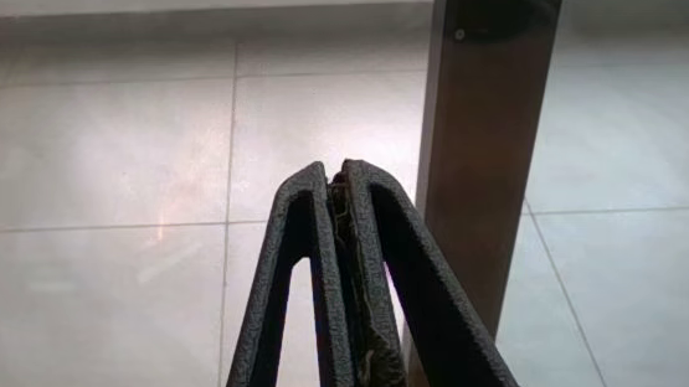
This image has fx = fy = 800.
[request] Work out how far point (x=163, y=91) is from the camera's viewpoint. (Unit: inches) Just the number.
[reply] 24.5
[request] Work out how far point (x=77, y=133) is from the camera's viewpoint. (Unit: inches) Just the number.
[reply] 24.9
[request] Work out how far point (x=81, y=27) is from the camera's viewpoint. (Unit: inches) Just the number.
[reply] 23.1
[request] Work out how far point (x=571, y=137) is from the camera's viewpoint. (Unit: inches) Just the number.
[reply] 26.2
